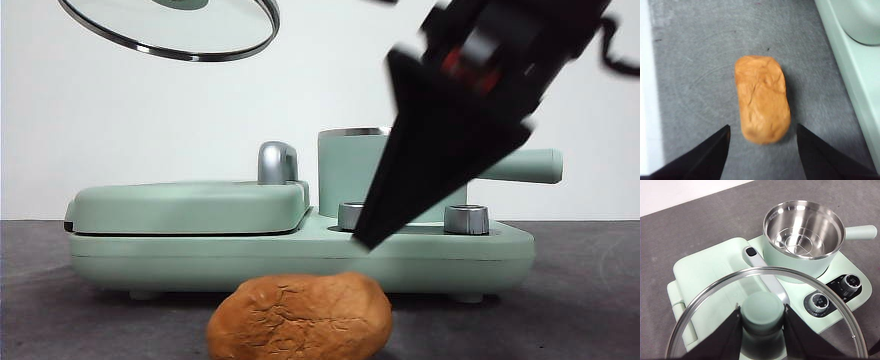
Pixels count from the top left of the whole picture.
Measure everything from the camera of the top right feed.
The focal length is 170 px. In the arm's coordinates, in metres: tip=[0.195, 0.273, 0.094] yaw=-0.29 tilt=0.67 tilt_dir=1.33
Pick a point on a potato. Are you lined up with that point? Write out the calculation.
Potato: at (762, 98)
Spot straight below the gripper: (764, 131)
Error right in the image ≈ -0.003 m
Error up in the image ≈ 0.030 m
Image right, in the arm's axes = (cos(yaw), sin(yaw)) = (cos(-0.29), sin(-0.29)) = (0.958, -0.286)
Image up, in the arm's axes = (-sin(yaw), cos(yaw)) = (0.286, 0.958)
Move = error right × image right + error up × image up = -0.003 × (0.958, -0.286) + 0.030 × (0.286, 0.958) = (0.006, 0.030) m
Goal = tip + move = (0.195, 0.273) + (0.006, 0.030) = (0.201, 0.303) m
Distance to move = √(0.006² + 0.030²) = 0.031 m
Lined up (within 0.02 m)? 0.031 ≥ 0.02, so no
